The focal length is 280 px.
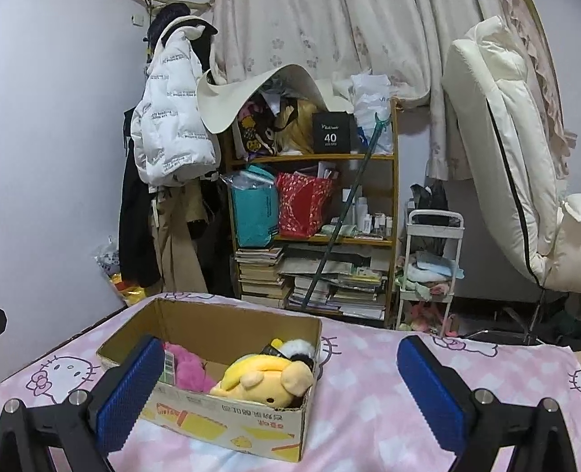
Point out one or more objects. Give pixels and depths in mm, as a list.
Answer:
- cardboard box (236, 425): 218 mm
- pink plush (191, 369): 322 mm
- yellow plush (266, 375): 211 mm
- pink Hello Kitty bed cover (371, 445): 244 mm
- black-and-white toy (294, 347): 320 mm

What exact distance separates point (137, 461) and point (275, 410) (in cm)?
20.1

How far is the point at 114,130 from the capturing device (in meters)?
1.13

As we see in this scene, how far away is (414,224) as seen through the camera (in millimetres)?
824

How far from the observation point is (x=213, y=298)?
63.6 cm

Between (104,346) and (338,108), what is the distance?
43.52 inches

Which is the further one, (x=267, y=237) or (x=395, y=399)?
(x=267, y=237)

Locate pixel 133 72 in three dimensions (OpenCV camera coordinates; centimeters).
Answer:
(-85.4, -93.0, 116.7)

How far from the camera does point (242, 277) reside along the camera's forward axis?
48.07 inches

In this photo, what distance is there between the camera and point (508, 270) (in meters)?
1.07

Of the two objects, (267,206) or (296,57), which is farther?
(296,57)

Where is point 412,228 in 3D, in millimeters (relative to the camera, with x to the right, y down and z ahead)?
(385, -30, 822)

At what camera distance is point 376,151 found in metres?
0.96

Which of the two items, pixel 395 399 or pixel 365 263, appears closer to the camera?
pixel 395 399

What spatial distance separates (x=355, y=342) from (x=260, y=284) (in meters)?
0.81

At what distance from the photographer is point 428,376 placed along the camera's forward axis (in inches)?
2.97

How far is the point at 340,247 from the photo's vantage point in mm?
1158

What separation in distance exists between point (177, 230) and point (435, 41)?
4.652 ft
